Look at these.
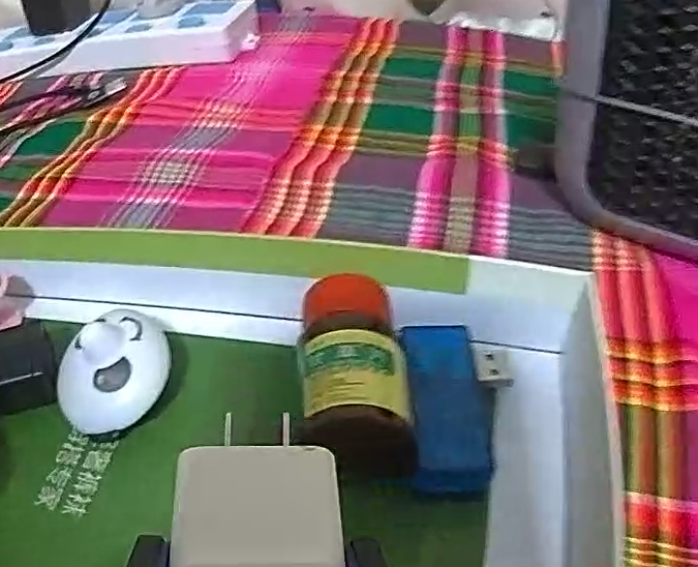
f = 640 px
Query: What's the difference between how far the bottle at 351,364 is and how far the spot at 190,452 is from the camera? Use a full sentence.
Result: With the spot at 190,452 set to zero depth, the bottle at 351,364 sits at 0.040 meters.
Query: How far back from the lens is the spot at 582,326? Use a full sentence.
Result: The distance from the camera to the spot at 582,326 is 0.179 meters.
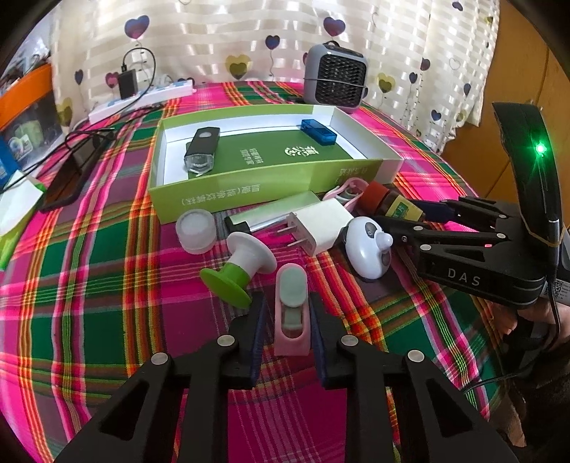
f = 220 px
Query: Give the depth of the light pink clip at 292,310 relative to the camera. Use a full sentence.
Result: The camera sees the light pink clip at 292,310 at a depth of 0.106 meters.
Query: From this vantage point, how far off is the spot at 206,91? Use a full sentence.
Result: The distance between the camera and the spot at 206,91 comes out to 0.382 meters.
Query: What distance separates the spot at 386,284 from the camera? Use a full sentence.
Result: The spot at 386,284 lies at roughly 0.145 meters from the camera.
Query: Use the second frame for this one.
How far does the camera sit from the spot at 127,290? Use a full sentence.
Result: The estimated depth of the spot at 127,290 from the camera is 0.116 meters.
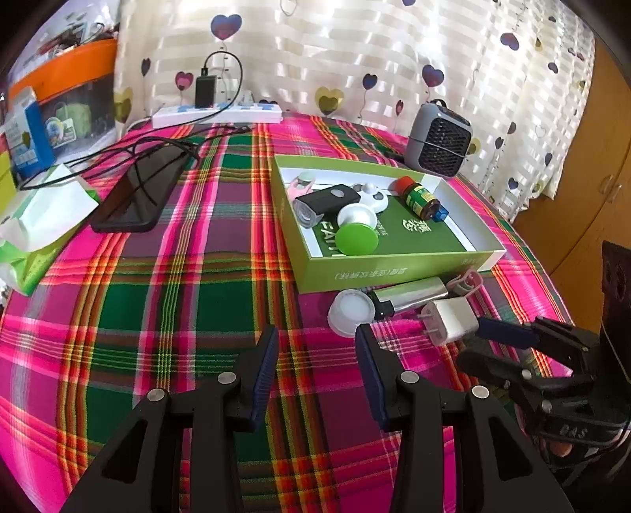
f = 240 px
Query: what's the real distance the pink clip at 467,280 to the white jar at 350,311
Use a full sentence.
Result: From the pink clip at 467,280 to the white jar at 350,311 it is 0.134 meters.
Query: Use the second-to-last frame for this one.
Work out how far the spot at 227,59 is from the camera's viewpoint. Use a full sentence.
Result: The spot at 227,59 sits 0.396 meters from the camera.
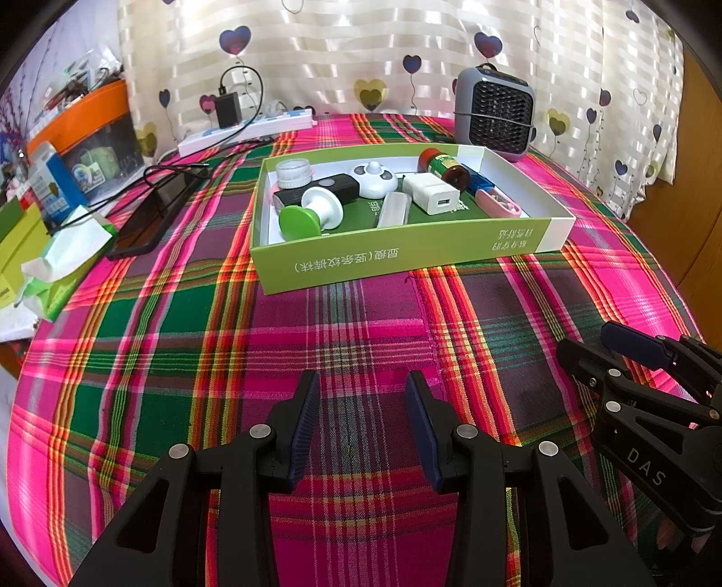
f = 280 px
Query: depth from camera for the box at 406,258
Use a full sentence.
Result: The distance between the camera and the box at 406,258 comes out to 0.160 meters.
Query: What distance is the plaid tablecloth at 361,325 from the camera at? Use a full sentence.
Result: The camera sees the plaid tablecloth at 361,325 at a depth of 0.148 meters.
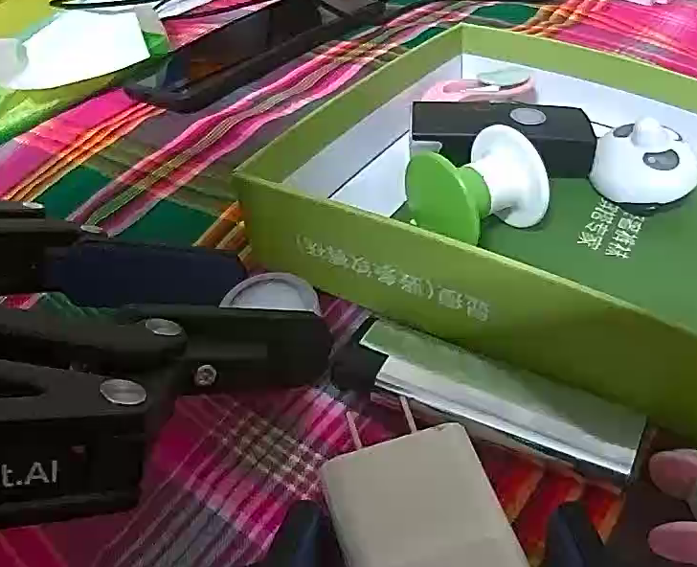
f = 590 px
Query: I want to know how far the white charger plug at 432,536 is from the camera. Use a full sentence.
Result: From the viewpoint of this photo, the white charger plug at 432,536 is 0.099 meters away.
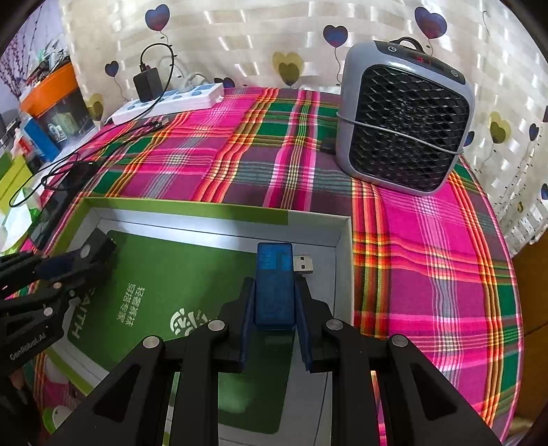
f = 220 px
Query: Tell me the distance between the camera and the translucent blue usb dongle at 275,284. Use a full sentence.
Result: The distance from the camera to the translucent blue usb dongle at 275,284 is 0.116 meters.
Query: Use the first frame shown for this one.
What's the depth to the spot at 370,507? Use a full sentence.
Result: The estimated depth of the spot at 370,507 from the camera is 0.162 meters.
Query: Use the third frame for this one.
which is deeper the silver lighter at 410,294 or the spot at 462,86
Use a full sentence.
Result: Comparing the silver lighter at 410,294 with the spot at 462,86, the object at greater depth is the spot at 462,86.
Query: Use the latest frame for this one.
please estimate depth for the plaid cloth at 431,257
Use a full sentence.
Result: The plaid cloth at 431,257 appears at a camera distance of 0.142 meters.
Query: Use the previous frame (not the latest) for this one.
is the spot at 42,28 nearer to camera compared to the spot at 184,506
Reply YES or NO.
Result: NO
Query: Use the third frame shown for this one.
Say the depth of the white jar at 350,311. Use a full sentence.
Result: In camera coordinates, the white jar at 350,311 has a depth of 0.144 meters.
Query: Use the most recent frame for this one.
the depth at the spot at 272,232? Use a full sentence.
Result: The z-distance from the camera to the spot at 272,232 is 0.146 meters.
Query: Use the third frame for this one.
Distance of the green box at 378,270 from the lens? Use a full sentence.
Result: The green box at 378,270 has a depth from the camera of 0.163 meters.
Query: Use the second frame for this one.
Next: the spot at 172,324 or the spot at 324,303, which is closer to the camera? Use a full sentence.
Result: Between the spot at 172,324 and the spot at 324,303, the lens is nearest to the spot at 172,324.
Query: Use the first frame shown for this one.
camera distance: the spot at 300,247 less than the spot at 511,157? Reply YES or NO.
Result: YES
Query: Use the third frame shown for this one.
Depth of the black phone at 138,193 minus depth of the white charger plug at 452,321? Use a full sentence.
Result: The difference in camera distance, the black phone at 138,193 minus the white charger plug at 452,321, is 0.032 meters.
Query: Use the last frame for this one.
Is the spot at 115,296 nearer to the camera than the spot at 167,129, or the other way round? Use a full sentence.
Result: The nearer to the camera, of the spot at 167,129 and the spot at 115,296, is the spot at 115,296.
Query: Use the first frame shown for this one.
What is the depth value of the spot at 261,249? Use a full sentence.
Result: The depth at the spot at 261,249 is 0.196 meters.
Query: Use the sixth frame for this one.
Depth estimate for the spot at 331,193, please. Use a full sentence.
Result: The spot at 331,193 appears at a camera distance of 0.183 meters.
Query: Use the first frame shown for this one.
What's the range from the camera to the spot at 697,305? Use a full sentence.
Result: Along the camera's viewing axis, the spot at 697,305 is 0.224 meters out.
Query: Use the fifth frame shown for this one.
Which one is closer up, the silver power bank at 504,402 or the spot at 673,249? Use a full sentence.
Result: Of the silver power bank at 504,402 and the spot at 673,249, nearest the camera position is the silver power bank at 504,402.
